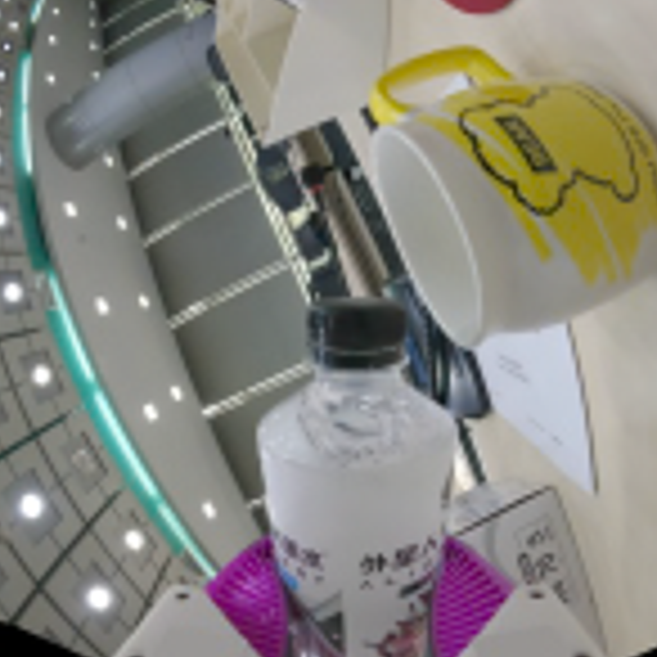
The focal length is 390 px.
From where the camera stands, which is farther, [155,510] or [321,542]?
[155,510]

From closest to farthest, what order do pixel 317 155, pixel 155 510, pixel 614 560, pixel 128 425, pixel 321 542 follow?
pixel 321 542 → pixel 614 560 → pixel 317 155 → pixel 155 510 → pixel 128 425

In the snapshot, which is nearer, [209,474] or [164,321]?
[209,474]

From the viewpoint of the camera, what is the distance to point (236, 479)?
16.660ft

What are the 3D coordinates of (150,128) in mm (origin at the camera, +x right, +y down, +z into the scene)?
(-3038, -3472, 5489)

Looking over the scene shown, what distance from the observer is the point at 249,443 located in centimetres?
509.0

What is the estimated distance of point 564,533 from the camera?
280 mm

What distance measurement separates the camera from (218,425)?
16.883 feet

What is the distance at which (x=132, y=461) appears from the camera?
314.0cm

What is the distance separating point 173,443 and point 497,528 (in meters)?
4.290

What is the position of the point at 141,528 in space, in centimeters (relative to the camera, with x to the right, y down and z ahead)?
(-163.7, 162.1, 274.4)

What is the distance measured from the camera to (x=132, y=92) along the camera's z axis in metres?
3.215

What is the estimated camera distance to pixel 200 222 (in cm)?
534.1

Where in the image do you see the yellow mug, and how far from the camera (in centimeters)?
[524,186], 8.5 centimeters

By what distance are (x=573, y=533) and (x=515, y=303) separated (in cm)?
31.9

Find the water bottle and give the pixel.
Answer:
[362,488]

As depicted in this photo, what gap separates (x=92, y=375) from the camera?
3.134 m

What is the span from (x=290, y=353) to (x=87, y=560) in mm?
3604

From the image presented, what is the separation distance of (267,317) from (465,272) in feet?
16.782
